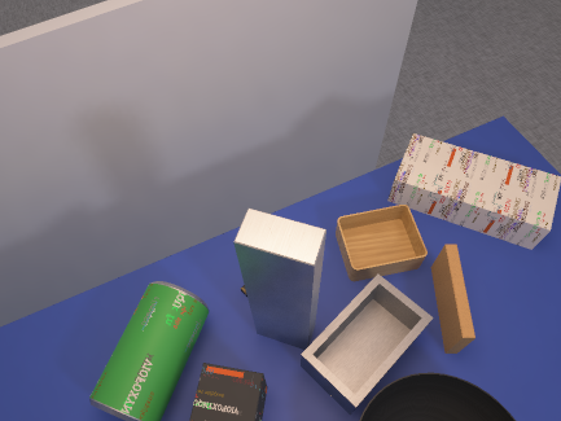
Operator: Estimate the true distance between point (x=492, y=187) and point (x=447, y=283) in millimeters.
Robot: 124 mm.
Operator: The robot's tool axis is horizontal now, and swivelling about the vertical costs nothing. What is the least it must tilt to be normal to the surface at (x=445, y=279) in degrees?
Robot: 1 degree.
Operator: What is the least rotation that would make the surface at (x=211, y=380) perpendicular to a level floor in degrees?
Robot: 90 degrees.
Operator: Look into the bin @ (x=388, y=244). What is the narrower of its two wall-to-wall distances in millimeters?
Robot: 60 mm.
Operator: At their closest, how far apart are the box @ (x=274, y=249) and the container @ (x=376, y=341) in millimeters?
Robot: 5 mm.
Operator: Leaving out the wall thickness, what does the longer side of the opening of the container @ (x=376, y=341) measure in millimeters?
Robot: 93 mm.
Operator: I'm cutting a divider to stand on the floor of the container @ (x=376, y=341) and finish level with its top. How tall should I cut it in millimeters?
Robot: 41 mm.
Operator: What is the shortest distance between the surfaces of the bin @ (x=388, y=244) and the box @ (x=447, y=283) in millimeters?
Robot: 11 mm.
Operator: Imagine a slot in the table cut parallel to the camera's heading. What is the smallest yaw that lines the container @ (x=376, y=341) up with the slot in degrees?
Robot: 47 degrees.
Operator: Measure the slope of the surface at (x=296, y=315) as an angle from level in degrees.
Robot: 90 degrees.
